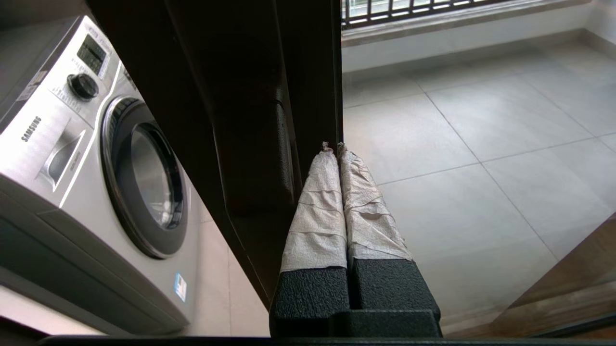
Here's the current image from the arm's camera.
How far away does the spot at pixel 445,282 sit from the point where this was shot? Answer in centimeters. 115.7
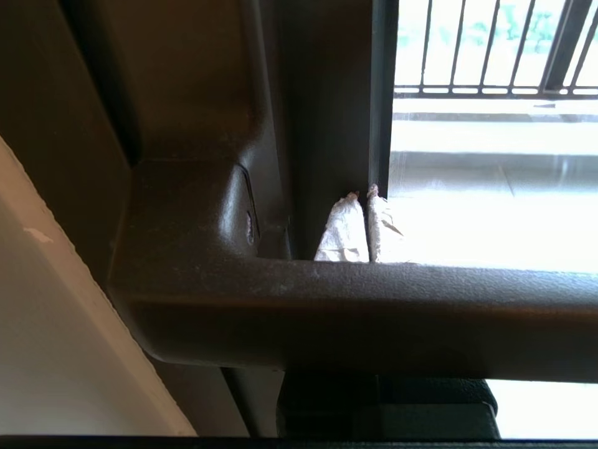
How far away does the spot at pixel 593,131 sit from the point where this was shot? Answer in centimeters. 170.4
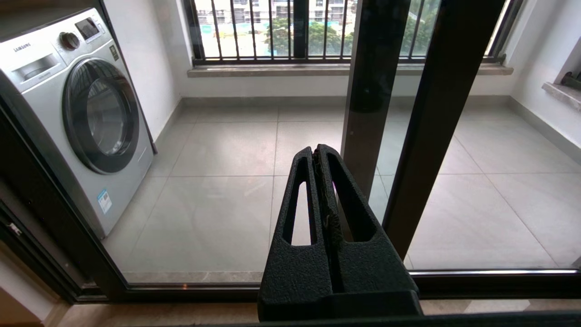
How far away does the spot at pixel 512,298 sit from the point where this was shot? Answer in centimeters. 108.9
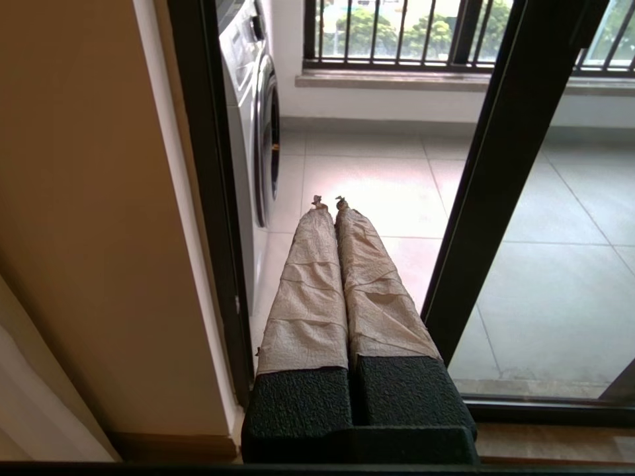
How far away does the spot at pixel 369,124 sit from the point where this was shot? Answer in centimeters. 234.1
